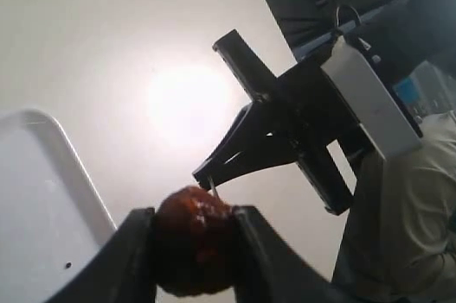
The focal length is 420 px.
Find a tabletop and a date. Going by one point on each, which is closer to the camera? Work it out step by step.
Tabletop: at (191, 106), depth ~ 54.9 cm
Date: at (195, 251), depth ~ 10.6 cm
Compare the depths: 10.6 < 54.9
Closer to the camera: date
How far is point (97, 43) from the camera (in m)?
0.454
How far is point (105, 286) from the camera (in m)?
0.078
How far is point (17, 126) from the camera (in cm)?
34.3
